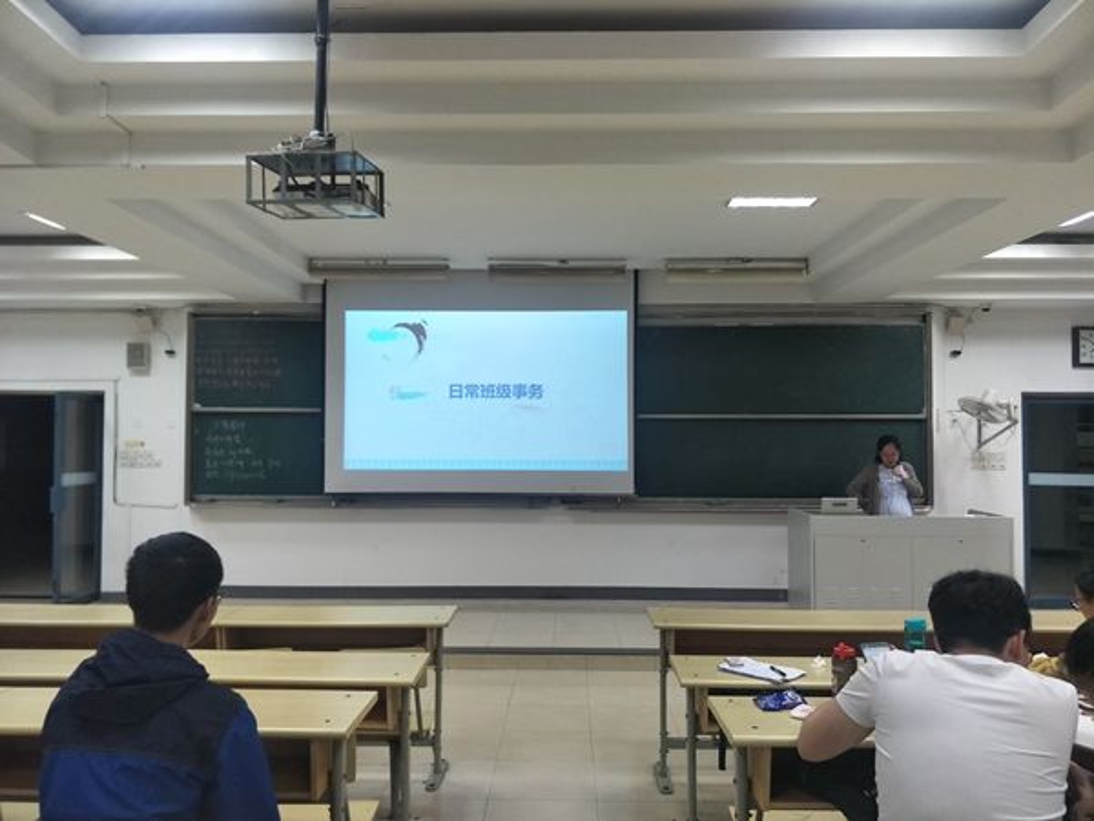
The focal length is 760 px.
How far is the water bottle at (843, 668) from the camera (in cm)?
236.2
